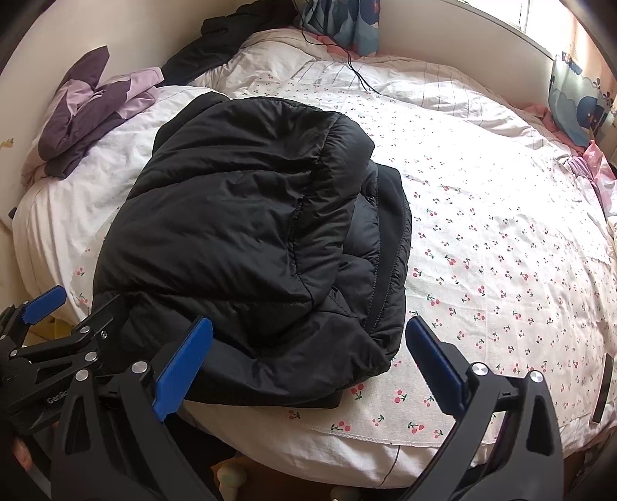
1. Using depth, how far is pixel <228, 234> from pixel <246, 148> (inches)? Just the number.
4.2
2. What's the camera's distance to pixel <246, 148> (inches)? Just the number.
8.4
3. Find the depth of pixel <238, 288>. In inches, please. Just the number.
5.9
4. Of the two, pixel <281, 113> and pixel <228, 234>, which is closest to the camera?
pixel <228, 234>
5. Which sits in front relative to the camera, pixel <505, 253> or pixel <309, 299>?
pixel <309, 299>
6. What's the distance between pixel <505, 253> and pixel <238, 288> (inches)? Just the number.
17.0
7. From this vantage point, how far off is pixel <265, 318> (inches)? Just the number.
6.1
